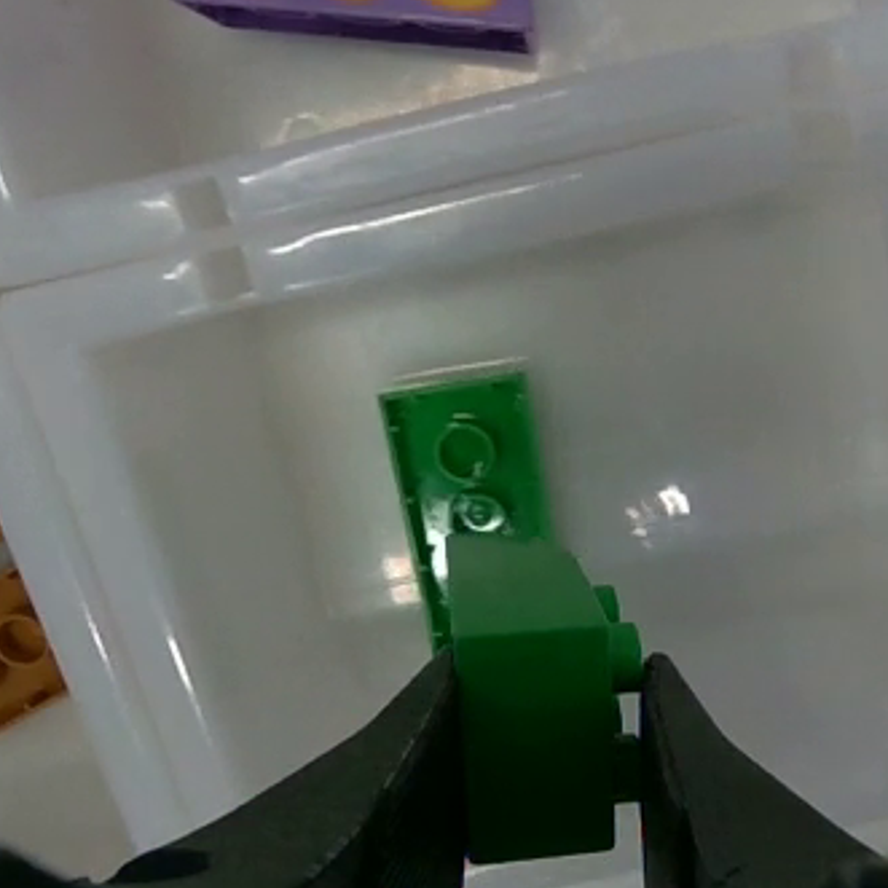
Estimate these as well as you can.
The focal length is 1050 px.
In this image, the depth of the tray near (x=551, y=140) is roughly 150 mm.
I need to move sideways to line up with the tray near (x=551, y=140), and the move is 2 mm to the left.
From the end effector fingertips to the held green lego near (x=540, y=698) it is 16 mm.
